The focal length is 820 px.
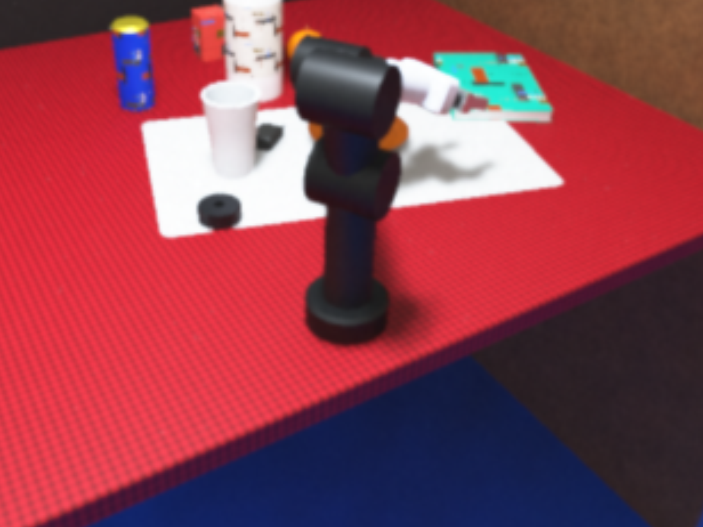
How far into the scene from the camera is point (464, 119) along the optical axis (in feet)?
4.071

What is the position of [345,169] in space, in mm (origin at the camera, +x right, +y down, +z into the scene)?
(-5, -83, 722)

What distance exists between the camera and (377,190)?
72.3 centimetres

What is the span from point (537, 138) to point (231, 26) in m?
0.486

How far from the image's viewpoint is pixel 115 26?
1146 millimetres

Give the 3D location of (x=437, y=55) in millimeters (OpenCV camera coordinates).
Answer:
(149, -360, 1397)

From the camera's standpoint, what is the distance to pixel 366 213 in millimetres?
737

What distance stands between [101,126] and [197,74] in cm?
22.5

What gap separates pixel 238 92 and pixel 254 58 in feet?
0.598

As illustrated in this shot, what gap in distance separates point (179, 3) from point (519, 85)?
2.190 ft

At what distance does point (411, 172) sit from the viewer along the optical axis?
1.110 metres

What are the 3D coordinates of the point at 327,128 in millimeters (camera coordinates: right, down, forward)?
(-21, -116, 700)

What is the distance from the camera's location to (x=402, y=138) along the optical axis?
45.28 inches

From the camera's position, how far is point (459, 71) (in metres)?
1.345

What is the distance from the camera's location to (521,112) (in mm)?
1240

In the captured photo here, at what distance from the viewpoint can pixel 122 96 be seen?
3.962 ft
